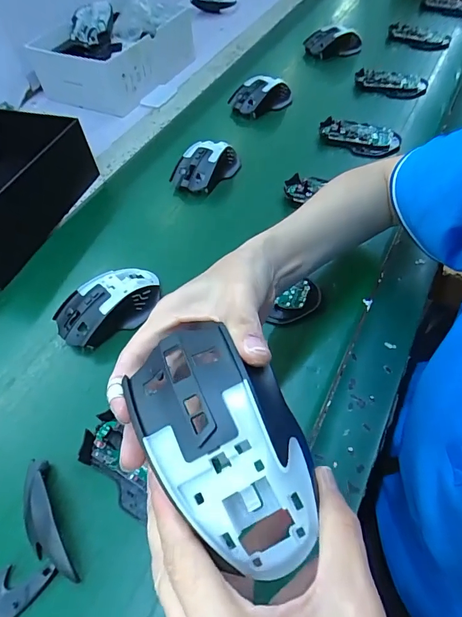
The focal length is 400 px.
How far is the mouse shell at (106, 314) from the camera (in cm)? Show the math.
Opposite edges: (58, 331), (159, 281)
Real size ≈ 12.0 cm
Size in the image = sqrt((159 - 58)^2 + (331 - 281)^2) = 113 px
Depth = focal length * real size / size in the image = 400 * 12.0 / 113 = 42.5 cm
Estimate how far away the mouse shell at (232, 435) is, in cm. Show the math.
Opposite edges: (169, 333), (289, 574)
Real size ≈ 12.5 cm
Size in the image = sqrt((289 - 169)^2 + (574 - 333)^2) = 269 px
Depth = focal length * real size / size in the image = 400 * 12.5 / 269 = 18.6 cm
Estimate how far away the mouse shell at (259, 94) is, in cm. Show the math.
Opposite edges: (228, 104), (288, 85)
Real size ≈ 10.1 cm
Size in the image = sqrt((288 - 228)^2 + (104 - 85)^2) = 63 px
Depth = focal length * real size / size in the image = 400 * 10.1 / 63 = 64.1 cm
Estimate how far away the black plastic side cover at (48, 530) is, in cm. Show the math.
Opposite edges: (40, 460), (71, 581)
Real size ≈ 9.7 cm
Size in the image = sqrt((71 - 40)^2 + (581 - 460)^2) = 125 px
Depth = focal length * real size / size in the image = 400 * 9.7 / 125 = 31.0 cm
